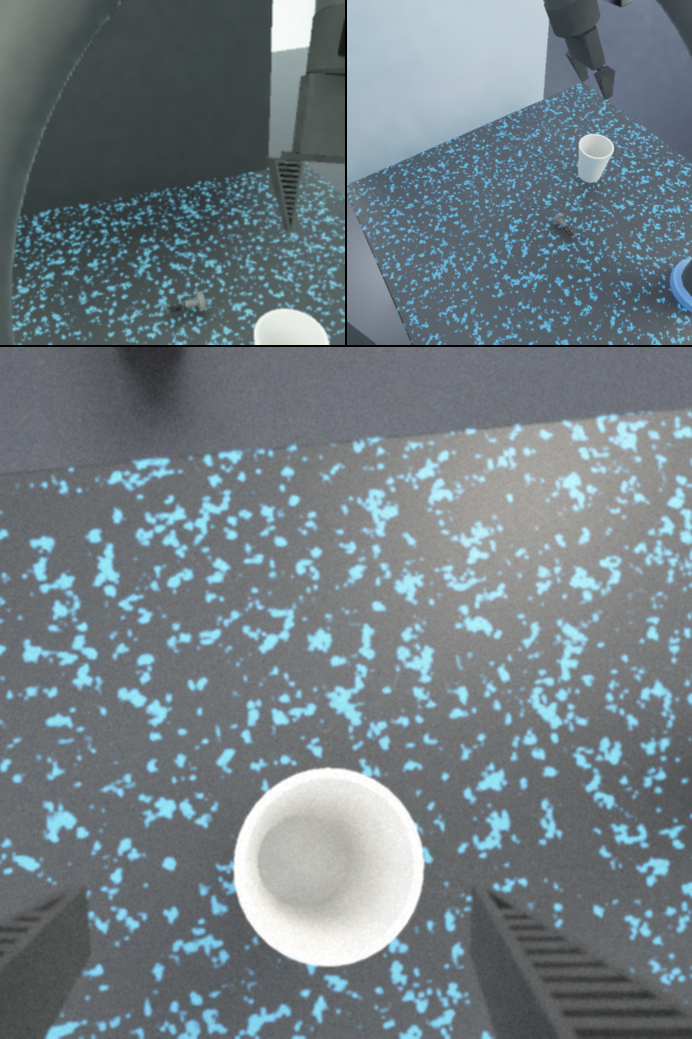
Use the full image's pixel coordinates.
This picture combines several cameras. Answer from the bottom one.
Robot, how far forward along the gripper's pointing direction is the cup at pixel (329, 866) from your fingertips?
18.6 cm
